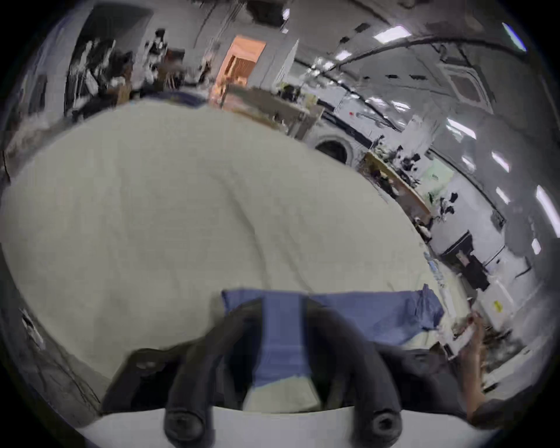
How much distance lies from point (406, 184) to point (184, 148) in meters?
2.222

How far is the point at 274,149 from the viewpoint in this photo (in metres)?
0.599

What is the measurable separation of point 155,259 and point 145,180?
16.0 cm

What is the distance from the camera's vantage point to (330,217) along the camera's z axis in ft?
1.401

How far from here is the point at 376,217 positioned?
24.64 inches

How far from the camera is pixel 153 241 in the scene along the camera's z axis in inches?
6.87

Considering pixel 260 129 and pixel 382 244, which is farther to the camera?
pixel 260 129

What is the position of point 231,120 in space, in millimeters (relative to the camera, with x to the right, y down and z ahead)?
(-230, -490, 658)

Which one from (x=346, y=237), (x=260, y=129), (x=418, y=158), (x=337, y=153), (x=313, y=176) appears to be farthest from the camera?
(x=418, y=158)

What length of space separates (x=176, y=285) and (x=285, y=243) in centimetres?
18.4

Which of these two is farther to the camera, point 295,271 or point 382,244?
point 382,244

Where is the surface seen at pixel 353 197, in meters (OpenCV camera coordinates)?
(0.301, -0.112, 0.639)

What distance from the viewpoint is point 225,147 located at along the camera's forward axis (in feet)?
1.409

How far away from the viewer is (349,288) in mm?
285

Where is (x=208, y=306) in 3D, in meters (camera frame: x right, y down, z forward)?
(-0.081, 0.093, 0.162)

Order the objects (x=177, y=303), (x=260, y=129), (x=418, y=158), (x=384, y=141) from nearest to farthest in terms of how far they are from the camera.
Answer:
(x=177, y=303) < (x=260, y=129) < (x=418, y=158) < (x=384, y=141)

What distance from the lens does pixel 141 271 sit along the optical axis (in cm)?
14.4

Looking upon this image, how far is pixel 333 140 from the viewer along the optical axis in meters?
1.311

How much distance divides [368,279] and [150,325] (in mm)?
397

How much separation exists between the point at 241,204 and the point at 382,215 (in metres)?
0.678

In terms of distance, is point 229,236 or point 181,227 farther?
point 229,236

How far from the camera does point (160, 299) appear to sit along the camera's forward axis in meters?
0.139

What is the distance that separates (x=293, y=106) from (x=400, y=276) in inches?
57.49
